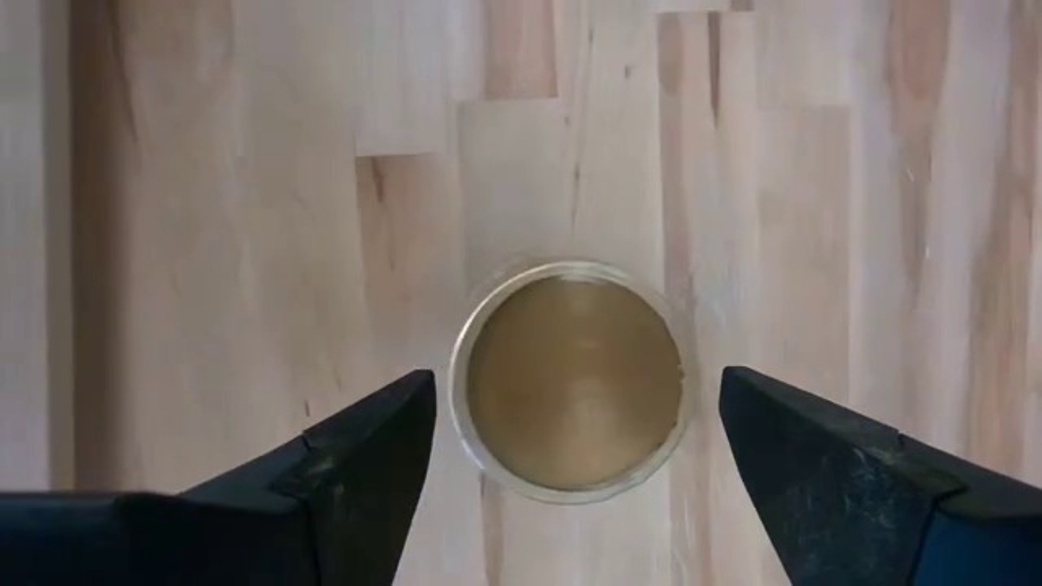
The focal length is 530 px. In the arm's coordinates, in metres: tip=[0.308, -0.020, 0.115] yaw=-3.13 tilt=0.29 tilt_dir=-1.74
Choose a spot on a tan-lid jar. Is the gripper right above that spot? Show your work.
Tan-lid jar: pixel (569, 380)
Going straight down, the gripper lands at: (566, 376)
Error right in the image ≈ 0.001 m
Error up in the image ≈ -0.001 m
Image right, in the arm's axes = (cos(yaw), sin(yaw)) = (cos(-3.13), sin(-3.13)) = (-1.000, -0.012)
Image up, in the arm's axes = (-sin(yaw), cos(yaw)) = (0.012, -1.000)
Move = error right × image right + error up × image up = 0.001 × (-1.000, -0.012) + (-0.001) × (0.012, -1.000) = (-0.001, 0.001) m
Target = tip + move = (0.308, -0.020) + (-0.001, 0.001) = (0.307, -0.019) m
Distance to move = √((-0.001)² + 0.001²) = 0.001 m
Lined up (within 0.02 m)? 0.001 < 0.02, so yes
